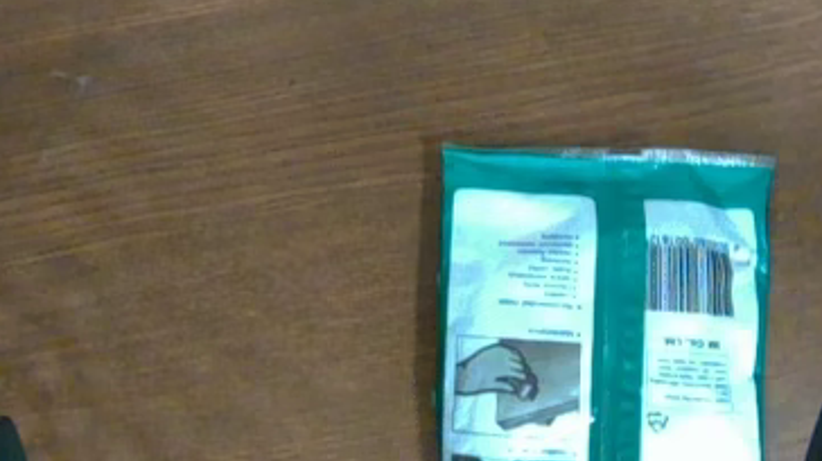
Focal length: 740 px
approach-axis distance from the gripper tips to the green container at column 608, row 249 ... 0.196 m
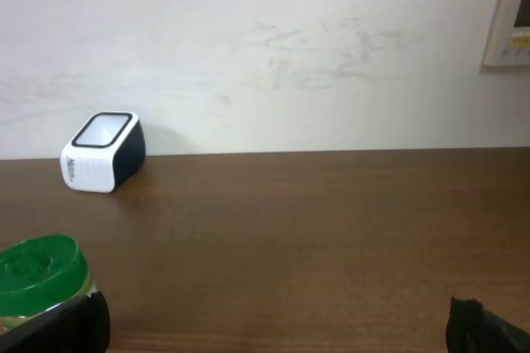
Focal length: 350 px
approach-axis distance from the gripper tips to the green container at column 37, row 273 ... 0.125 m
